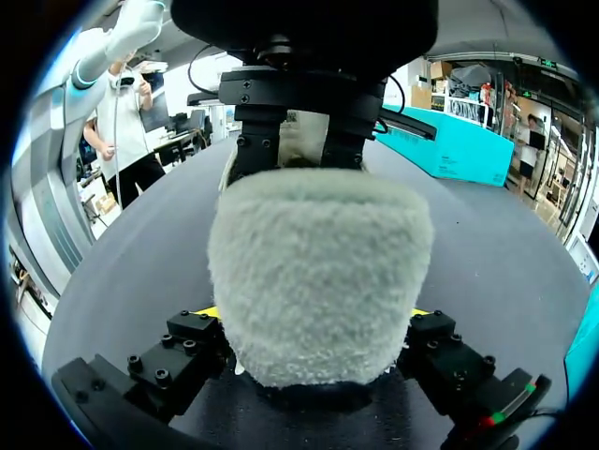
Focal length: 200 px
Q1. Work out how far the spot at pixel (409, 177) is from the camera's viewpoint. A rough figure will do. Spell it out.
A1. three hundred thirty-nine millimetres

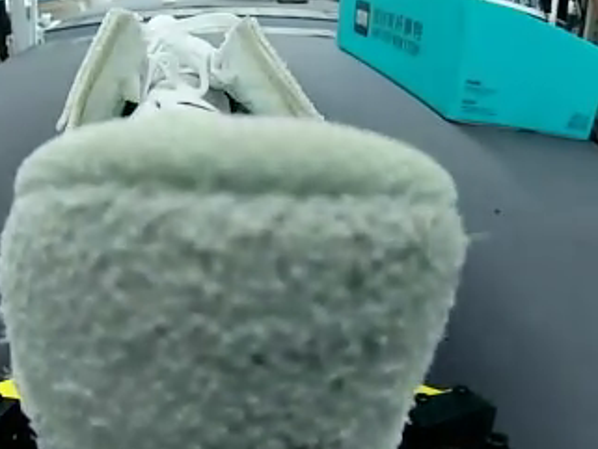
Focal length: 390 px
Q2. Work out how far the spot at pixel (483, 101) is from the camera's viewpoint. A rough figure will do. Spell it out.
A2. three hundred ninety-one millimetres

